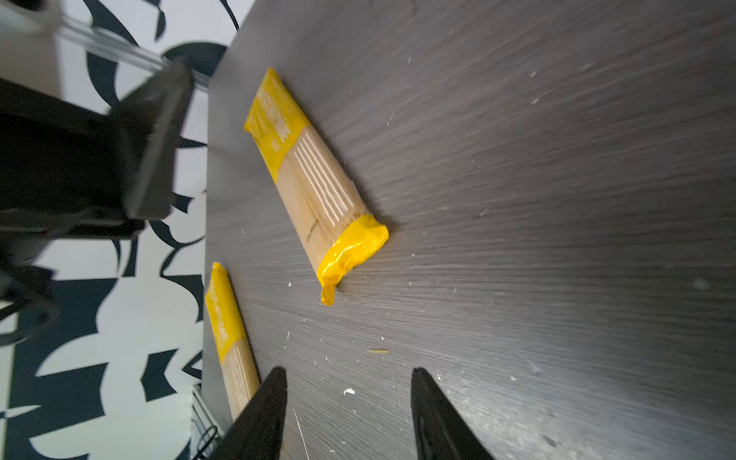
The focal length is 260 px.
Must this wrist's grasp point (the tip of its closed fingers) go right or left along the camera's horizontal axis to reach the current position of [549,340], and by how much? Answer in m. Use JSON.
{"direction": "right", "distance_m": 0.098}

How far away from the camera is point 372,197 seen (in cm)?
22.3

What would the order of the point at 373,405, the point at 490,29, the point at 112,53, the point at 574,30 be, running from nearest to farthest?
the point at 574,30
the point at 490,29
the point at 373,405
the point at 112,53

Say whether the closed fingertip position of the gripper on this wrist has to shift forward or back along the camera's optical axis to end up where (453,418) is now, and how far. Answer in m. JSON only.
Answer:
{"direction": "back", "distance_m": 0.025}

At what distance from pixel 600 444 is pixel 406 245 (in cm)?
13.1

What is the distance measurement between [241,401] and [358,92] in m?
0.386

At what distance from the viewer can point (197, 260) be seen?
2.198ft

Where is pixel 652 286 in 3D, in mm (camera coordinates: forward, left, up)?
(104, -121, -20)

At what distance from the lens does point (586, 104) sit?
0.399ft

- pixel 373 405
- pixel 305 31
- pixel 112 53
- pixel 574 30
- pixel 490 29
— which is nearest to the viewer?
pixel 574 30

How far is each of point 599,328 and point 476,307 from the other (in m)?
0.053

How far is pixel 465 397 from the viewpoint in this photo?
0.156 m

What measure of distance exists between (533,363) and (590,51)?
0.472ft

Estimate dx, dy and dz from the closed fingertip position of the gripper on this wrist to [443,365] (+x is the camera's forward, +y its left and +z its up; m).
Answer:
(0.072, -0.060, -0.030)

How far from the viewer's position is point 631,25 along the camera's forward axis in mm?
112

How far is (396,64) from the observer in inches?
8.21

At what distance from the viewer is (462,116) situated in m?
0.166

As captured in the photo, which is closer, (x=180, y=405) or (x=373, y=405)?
(x=373, y=405)

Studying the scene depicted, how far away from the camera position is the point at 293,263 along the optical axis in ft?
1.030

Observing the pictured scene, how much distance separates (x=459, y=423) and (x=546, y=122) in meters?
0.139

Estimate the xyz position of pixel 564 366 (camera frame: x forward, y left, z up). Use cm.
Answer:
(12.3, -10.1, -6.0)

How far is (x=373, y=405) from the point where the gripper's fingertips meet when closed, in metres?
0.140

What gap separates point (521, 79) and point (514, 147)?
0.035 meters

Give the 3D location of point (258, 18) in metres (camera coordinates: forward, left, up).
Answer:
(0.438, 0.160, 0.341)

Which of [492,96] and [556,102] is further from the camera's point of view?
[492,96]

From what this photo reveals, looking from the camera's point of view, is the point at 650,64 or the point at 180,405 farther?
the point at 180,405

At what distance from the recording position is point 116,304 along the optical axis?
1.835 ft
